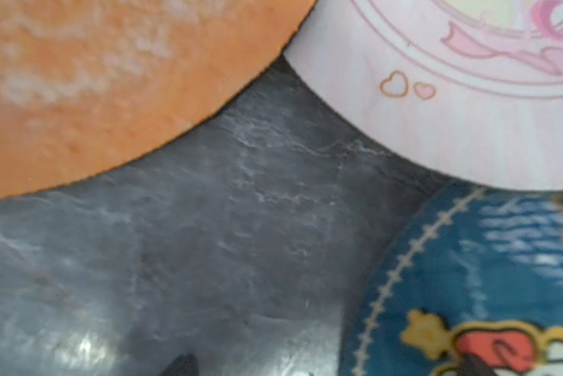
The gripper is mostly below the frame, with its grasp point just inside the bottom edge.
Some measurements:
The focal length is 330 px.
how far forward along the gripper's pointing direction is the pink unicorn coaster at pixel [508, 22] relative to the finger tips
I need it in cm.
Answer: 6.4
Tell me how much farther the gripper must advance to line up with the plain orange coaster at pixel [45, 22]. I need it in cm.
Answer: 2.3
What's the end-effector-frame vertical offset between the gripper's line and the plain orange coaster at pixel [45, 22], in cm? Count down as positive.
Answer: -8.5
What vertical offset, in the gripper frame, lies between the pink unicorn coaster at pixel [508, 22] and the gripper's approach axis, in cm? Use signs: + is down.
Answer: -8.3
